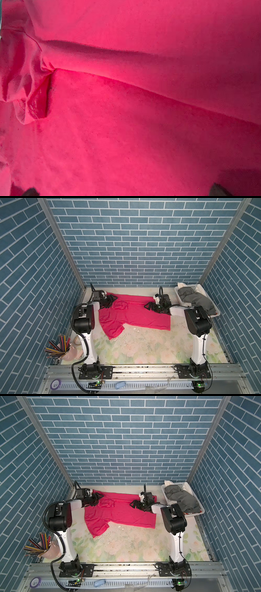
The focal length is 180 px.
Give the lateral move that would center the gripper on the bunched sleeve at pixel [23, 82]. left by 14 centimetres
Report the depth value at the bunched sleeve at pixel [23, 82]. 26 centimetres
